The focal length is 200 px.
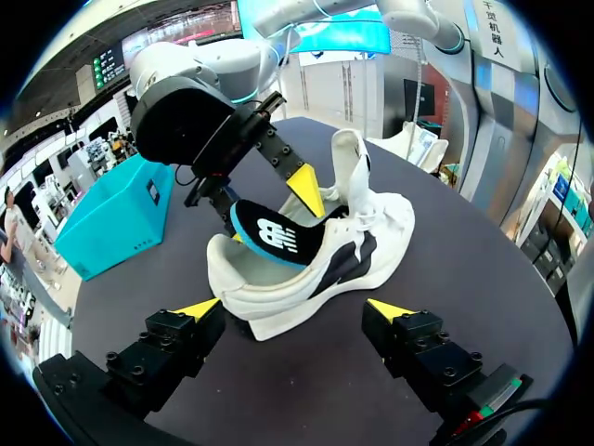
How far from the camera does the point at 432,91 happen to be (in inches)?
50.04

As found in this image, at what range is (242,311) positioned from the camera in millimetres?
163

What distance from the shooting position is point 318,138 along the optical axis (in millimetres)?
627

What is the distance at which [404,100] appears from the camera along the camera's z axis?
4.258 ft

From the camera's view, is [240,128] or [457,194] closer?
[240,128]

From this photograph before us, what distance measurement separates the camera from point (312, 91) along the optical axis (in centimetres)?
375.2

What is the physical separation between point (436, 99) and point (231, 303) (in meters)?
2.432

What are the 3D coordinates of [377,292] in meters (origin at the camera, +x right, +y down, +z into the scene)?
(0.104, 0.082, 0.224)

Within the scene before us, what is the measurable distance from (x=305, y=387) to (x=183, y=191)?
0.526 m

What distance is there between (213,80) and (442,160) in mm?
1397

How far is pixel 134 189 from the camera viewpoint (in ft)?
0.873

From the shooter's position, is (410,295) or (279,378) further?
(410,295)

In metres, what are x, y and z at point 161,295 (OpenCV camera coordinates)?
(-0.214, 0.109, 0.246)

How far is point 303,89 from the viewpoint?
3.939 meters

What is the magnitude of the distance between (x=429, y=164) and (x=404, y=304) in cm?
130.5

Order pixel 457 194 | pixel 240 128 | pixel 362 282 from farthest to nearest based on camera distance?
pixel 457 194 → pixel 362 282 → pixel 240 128

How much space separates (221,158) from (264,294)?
0.393ft

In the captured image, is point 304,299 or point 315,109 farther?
point 315,109

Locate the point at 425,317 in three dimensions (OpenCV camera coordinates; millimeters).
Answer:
(55, 38, 63)

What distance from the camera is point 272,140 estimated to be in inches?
5.85

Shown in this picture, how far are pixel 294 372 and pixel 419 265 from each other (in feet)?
0.718

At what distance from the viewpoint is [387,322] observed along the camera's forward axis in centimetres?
7.4

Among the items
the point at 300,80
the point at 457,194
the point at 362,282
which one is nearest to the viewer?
the point at 362,282
